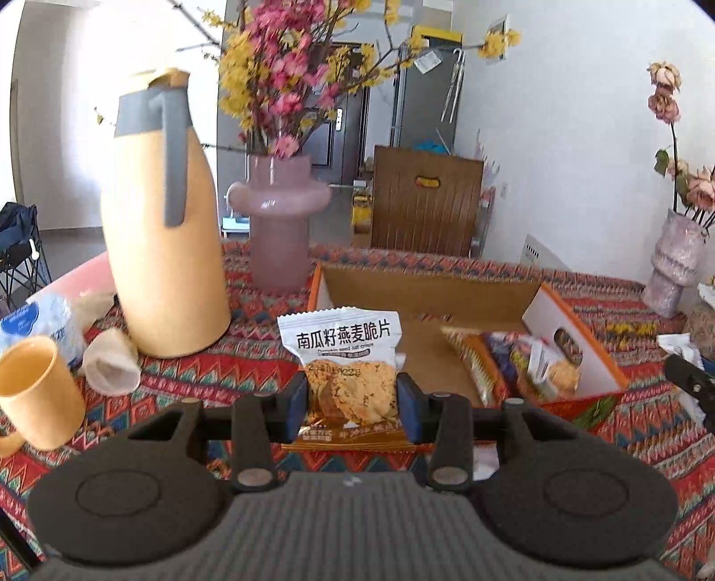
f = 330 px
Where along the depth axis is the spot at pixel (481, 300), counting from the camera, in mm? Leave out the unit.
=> 444
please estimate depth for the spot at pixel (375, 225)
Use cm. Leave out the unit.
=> 117.6
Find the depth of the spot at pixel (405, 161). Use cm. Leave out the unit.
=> 110.2
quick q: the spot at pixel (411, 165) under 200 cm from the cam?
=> yes
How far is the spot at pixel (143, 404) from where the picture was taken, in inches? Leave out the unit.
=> 10.9
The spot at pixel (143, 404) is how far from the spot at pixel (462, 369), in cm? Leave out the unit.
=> 35.3
